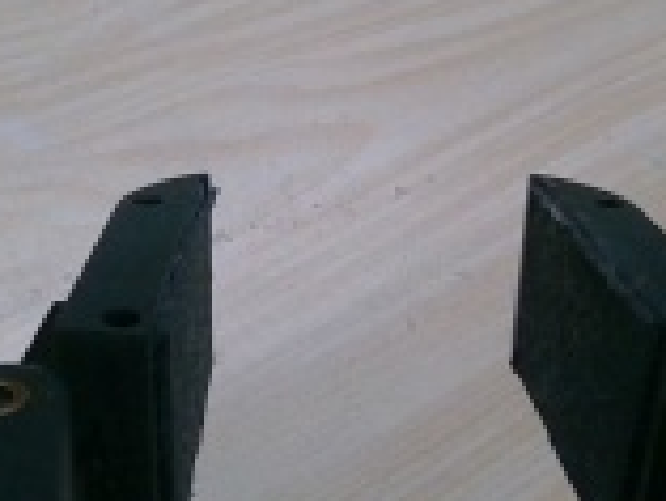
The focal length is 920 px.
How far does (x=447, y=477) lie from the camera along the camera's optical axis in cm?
20.2

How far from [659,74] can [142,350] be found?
0.254 meters

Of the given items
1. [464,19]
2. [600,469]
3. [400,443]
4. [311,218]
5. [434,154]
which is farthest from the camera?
[464,19]

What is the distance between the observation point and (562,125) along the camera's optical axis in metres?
0.272

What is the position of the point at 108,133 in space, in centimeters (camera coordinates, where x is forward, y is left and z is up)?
(23.4, 5.8, 3.0)

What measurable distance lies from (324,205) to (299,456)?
6.8cm

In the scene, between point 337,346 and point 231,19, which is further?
point 231,19

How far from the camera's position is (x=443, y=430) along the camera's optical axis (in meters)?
0.208

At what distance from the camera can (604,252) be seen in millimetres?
94

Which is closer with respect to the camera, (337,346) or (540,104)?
(337,346)

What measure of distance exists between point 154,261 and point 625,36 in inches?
9.77

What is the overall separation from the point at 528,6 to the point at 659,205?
81mm

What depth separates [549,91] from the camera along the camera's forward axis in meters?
0.278

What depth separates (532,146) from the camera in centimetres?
26.4

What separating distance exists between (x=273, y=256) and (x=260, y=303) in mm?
14

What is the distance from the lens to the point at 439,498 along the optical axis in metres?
0.199

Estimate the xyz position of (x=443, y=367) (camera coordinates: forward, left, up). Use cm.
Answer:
(21.7, -2.6, -2.7)

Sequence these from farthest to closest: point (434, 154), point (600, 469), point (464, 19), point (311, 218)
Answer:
point (464, 19)
point (434, 154)
point (311, 218)
point (600, 469)

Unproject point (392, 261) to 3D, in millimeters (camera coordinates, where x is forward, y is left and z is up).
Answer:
(231, -15, -3)

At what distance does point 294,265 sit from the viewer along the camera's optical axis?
224mm

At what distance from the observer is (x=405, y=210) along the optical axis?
241mm

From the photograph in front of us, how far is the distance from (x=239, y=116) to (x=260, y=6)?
45 mm

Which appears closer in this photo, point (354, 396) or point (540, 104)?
point (354, 396)
